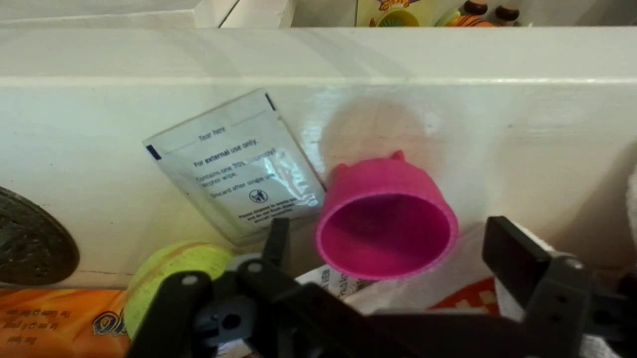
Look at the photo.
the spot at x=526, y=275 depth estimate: 12.8 centimetres.
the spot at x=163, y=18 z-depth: 23.4 centimetres.
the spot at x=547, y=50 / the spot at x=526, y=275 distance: 9.9 centimetres.
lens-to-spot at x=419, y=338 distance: 8.7 centimetres.
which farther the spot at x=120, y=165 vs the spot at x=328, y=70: The spot at x=120, y=165.
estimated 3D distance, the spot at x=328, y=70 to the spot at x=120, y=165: 10.7 centimetres.
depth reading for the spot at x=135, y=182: 18.0 centimetres.
